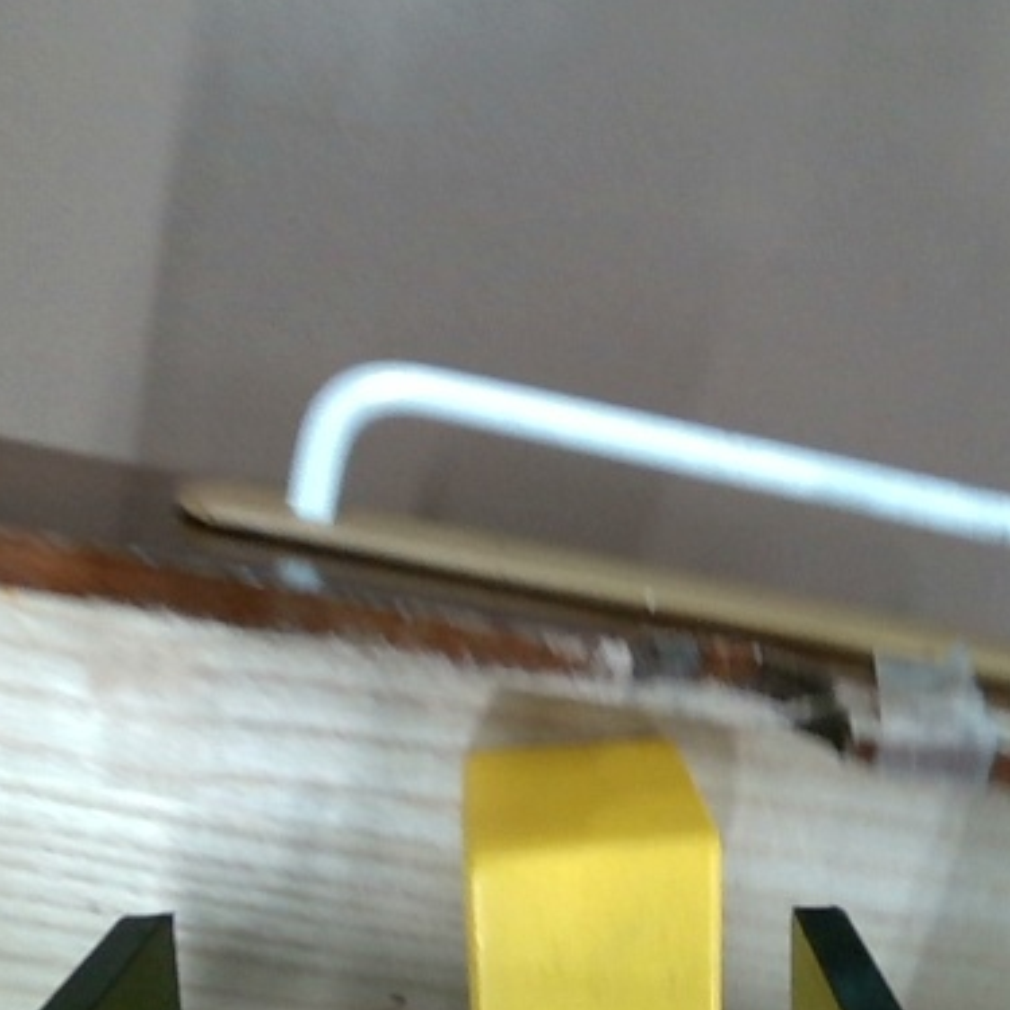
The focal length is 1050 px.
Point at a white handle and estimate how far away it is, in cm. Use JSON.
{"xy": [370, 391], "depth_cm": 18.8}
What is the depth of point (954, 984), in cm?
27.1
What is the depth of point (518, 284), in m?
0.321
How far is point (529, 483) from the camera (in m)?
0.338
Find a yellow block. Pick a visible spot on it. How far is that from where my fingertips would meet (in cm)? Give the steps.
Where the fingertips would meet: at (485, 930), depth ~ 16.4 cm
Yellow block: at (591, 841), depth ~ 19.6 cm
Forward = object depth - fingertip depth = 19.6 - 16.4 = 3.2 cm
Right of the fingertips ~ 1.8 cm
Down from the fingertips ~ -0.5 cm
Straight-line distance = sqrt(forward**2 + right**2 + down**2) = sqrt(3.2**2 + 1.8**2 + (-0.5)**2) = 3.7 cm
